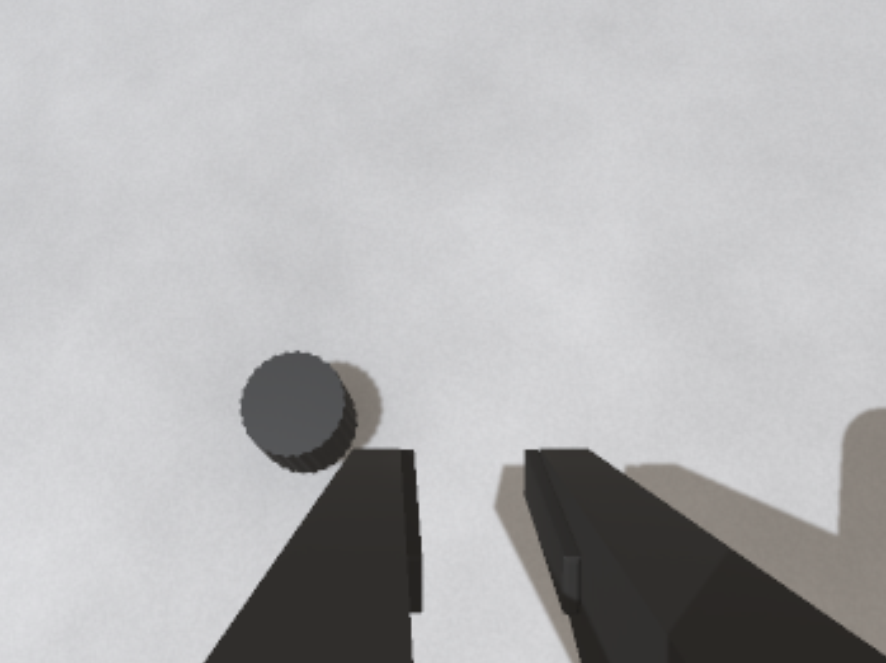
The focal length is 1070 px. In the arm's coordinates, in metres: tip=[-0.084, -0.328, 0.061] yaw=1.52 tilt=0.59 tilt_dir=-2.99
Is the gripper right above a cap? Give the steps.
Cap: pixel (298, 412)
Going straight down, the gripper lands at: (486, 529)
Error right in the picture ≈ -0.029 m
Error up in the picture ≈ 0.017 m
Picture right, in the arm's axes = (cos(yaw), sin(yaw)) = (cos(1.52), sin(1.52)) = (0.051, 0.999)
Picture up, in the arm's axes = (-sin(yaw), cos(yaw)) = (-0.999, 0.051)
Move = error right × picture right + error up × picture up = -0.029 × (0.051, 0.999) + 0.017 × (-0.999, 0.051) = (-0.018, -0.028) m
Goal = tip + move = (-0.084, -0.328) + (-0.018, -0.028) = (-0.102, -0.356) m
Length of the move = √((-0.018)² + (-0.028)²) = 0.033 m
Lined up (within 0.02 m)? 0.033 ≥ 0.02, so no
